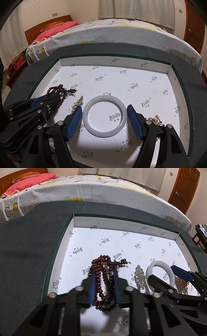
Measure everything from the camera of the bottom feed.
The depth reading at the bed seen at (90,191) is 36 centimeters.
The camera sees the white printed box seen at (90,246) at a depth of 16 centimeters.
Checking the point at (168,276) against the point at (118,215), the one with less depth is the point at (168,276).
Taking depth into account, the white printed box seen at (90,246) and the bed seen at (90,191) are 35 centimeters apart.
